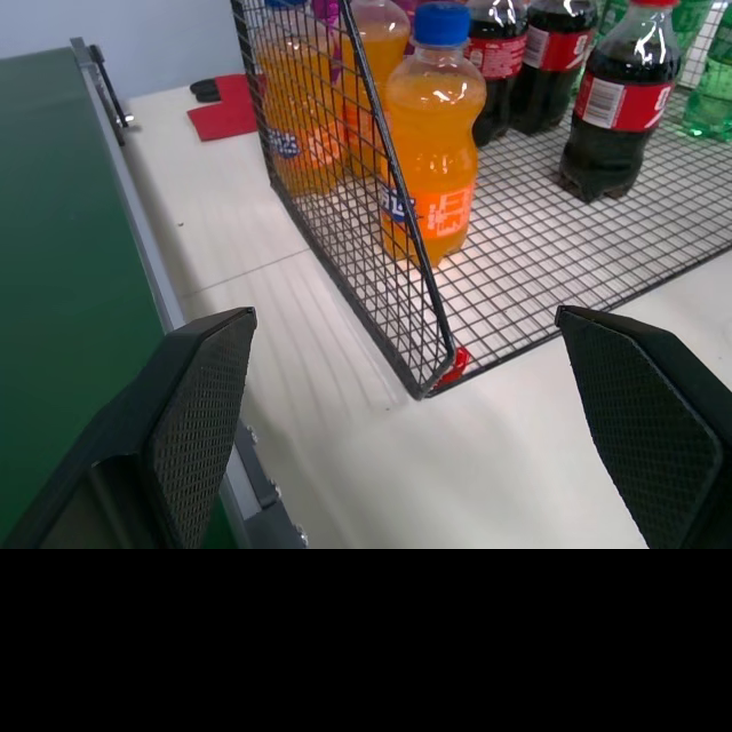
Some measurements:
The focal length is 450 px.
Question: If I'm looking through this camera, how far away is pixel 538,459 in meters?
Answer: 0.213 meters

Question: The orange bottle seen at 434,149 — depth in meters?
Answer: 0.255 meters

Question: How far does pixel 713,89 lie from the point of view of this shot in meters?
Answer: 0.396 meters

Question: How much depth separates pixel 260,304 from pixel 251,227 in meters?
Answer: 0.061 meters

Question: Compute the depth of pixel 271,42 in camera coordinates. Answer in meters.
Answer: 0.302 meters

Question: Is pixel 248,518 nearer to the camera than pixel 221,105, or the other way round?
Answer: pixel 248,518

